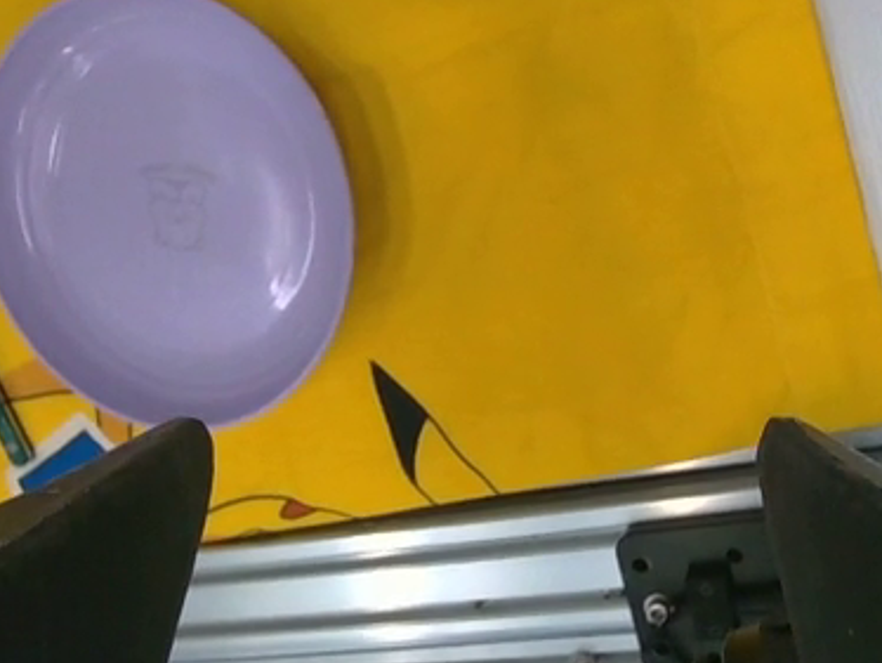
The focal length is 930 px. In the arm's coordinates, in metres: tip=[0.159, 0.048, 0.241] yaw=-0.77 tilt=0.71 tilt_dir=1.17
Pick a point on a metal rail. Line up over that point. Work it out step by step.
Metal rail: at (461, 576)
Going straight down, the gripper lands at: (663, 225)
Offset right in the image ≈ -0.088 m
Offset up in the image ≈ -0.173 m
Image right, in the arm's axes = (cos(yaw), sin(yaw)) = (cos(-0.77), sin(-0.77)) = (0.718, -0.696)
Image up, in the arm's axes = (-sin(yaw), cos(yaw)) = (0.696, 0.718)
Move = offset right * image right + offset up * image up = -0.088 * (0.718, -0.696) + (-0.173) * (0.696, 0.718) = (-0.184, -0.063) m
New position = tip + move = (0.159, 0.048) + (-0.184, -0.063) = (-0.025, -0.015) m
Distance to move = sqrt((-0.184)^2 + (-0.063)^2) = 0.194 m
Lined up before the move (within 0.02 m)? 0.194 >= 0.02, so no
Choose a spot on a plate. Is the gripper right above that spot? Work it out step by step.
Plate: at (163, 208)
Going straight down, the gripper lands at: (663, 225)
Offset right in the image ≈ -0.231 m
Offset up in the image ≈ -0.004 m
Image right, in the arm's axes = (cos(yaw), sin(yaw)) = (cos(-0.77), sin(-0.77)) = (0.718, -0.696)
Image up, in the arm's axes = (-sin(yaw), cos(yaw)) = (0.696, 0.718)
Move = offset right * image right + offset up * image up = -0.231 * (0.718, -0.696) + (-0.004) * (0.696, 0.718) = (-0.169, 0.158) m
New position = tip + move = (0.159, 0.048) + (-0.169, 0.158) = (-0.010, 0.206) m
Distance to move = sqrt((-0.169)^2 + 0.158^2) = 0.231 m
Lined up (within 0.02 m)? 0.231 >= 0.02, so no
